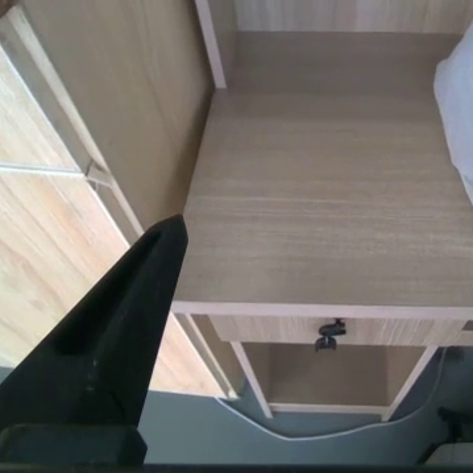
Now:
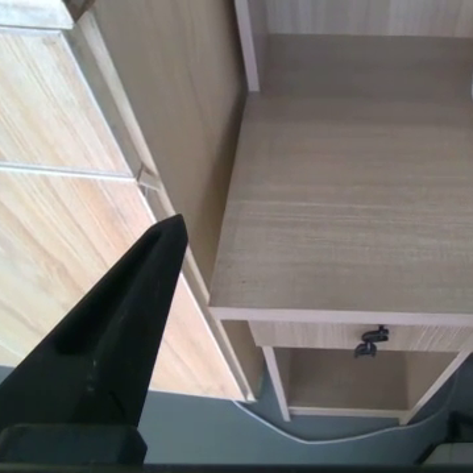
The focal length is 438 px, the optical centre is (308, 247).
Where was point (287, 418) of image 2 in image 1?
[269, 415]
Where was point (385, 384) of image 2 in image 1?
[366, 380]
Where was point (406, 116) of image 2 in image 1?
[371, 111]
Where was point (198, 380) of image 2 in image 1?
[176, 377]
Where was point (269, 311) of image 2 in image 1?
[224, 305]
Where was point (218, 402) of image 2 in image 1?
[200, 399]
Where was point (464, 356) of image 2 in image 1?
[432, 350]
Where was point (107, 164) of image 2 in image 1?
[54, 159]
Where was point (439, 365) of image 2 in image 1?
[412, 360]
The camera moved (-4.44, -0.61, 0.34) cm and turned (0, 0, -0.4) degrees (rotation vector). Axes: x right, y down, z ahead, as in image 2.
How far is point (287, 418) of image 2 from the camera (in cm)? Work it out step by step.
Same point in image 1: (269, 415)
Lens distortion: small
With the camera's turn undone = (269, 415) rotated by (0, 0, 0.4) degrees = (268, 415)
Parallax in x = 268 - 287 = -19 px
Pixels from centre = 268 - 308 = -40 px
Depth = (focal length * move right - pixels from centre * move ahead) / parallax = (438 * (-4.44) - (-40) * 0.34) / (-19) = (-1944.72 - (-13.6)) / (-19) = -1931.12 / (-19) = 101.6 cm
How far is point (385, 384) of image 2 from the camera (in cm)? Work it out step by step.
Same point in image 1: (366, 380)
Lens distortion: small
With the camera's turn undone = (366, 380) rotated by (0, 0, 0.4) degrees = (365, 380)
Parallax in x = 365 - 385 = -20 px
Pixels from centre = 365 - 308 = 57 px
Depth = (focal length * move right - pixels from centre * move ahead) / parallax = (438 * (-4.44) - 57 * 0.34) / (-20) = (-1944.72 - 19.38) / (-20) = -1964.1 / (-20) = 98.2 cm
